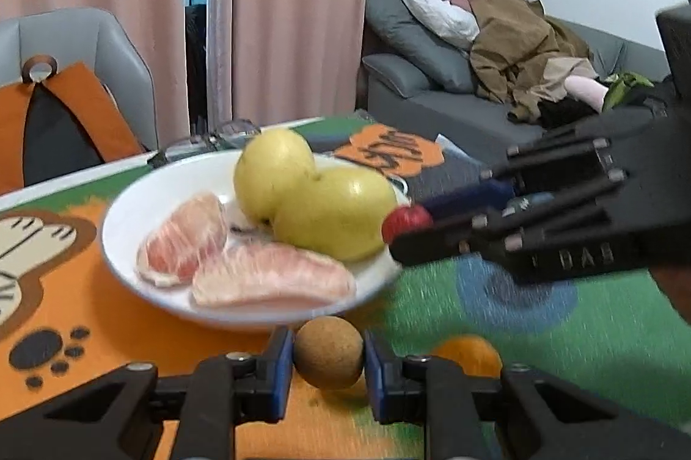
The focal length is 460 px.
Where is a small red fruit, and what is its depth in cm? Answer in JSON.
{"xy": [408, 217], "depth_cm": 21.7}
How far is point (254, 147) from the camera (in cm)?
31.6
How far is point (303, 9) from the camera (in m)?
1.70
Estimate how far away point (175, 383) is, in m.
0.10
